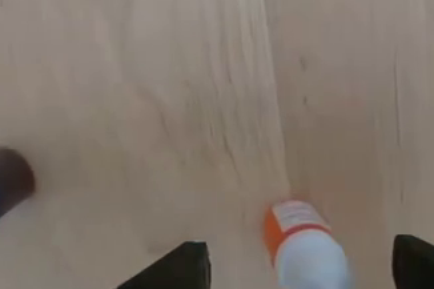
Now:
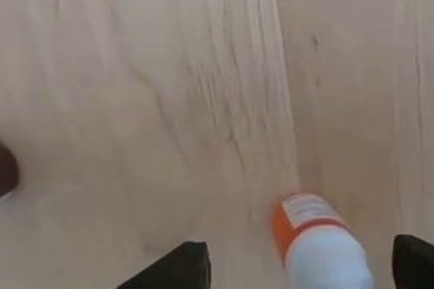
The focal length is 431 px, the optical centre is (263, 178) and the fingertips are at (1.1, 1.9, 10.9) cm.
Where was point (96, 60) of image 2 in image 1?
[104, 78]
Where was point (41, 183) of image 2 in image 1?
[55, 190]
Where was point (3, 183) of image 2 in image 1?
[21, 191]
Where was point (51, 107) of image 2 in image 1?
[63, 121]
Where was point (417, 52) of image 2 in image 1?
[395, 71]
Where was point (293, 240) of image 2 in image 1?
[281, 243]
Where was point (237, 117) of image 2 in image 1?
[232, 130]
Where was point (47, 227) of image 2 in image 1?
[60, 231]
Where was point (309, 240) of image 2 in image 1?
[296, 243]
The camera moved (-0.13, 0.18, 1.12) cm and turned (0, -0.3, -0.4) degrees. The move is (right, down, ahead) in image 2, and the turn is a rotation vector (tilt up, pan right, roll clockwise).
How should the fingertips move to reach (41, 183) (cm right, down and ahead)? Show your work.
In image 1: (55, 190)
Lens distortion: small
Without the rotation = (55, 190) rotated by (0, 0.3, 0.4) degrees = (58, 189)
Shift in x = 58 − 41 = 17 px
Pixels from centre = 58 − 263 = -205 px
Depth = (focal length × move right − pixels from centre × move ahead) / shift = (431 × (-0.13) − (-205) × 1.12) / 17 = (-56.03 − (-229.6)) / 17 = 173.57 / 17 = 10.2 cm
Right of the camera = (x − centre x) × depth / focal length = (41 − 263) × 10.2 / 431 = -5.3 cm
Down from the camera = (y − centre y) × depth / focal length = (183 − 178) × 10.2 / 431 = 0.1 cm
Offset = (right, down, depth) − fingertips = (-5.3, 0.1, 10.2) − (1.1, 1.9, 10.9) = (-6.4, -1.8, -0.7) cm
Between the fingers? no
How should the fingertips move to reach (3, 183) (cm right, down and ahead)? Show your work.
In image 1: (21, 191)
Lens distortion: small
Without the rotation = (21, 191) rotated by (0, 0.3, 0.4) degrees = (24, 189)
Shift in x = 24 − 3 = 21 px
Pixels from centre = 24 − 263 = -239 px
Depth = (focal length × move right − pixels from centre × move ahead) / shift = (431 × (-0.13) − (-239) × 1.12) / 21 = (-56.03 − (-267.68)) / 21 = 211.65 / 21 = 10.1 cm
Right of the camera = (x − centre x) × depth / focal length = (3 − 263) × 10.1 / 431 = -6.1 cm
Down from the camera = (y − centre y) × depth / focal length = (183 − 178) × 10.1 / 431 = 0.1 cm
Offset = (right, down, depth) − fingertips = (-6.1, 0.1, 10.1) − (1.1, 1.9, 10.9) = (-7.2, -1.8, -0.8) cm
Between the fingers? no
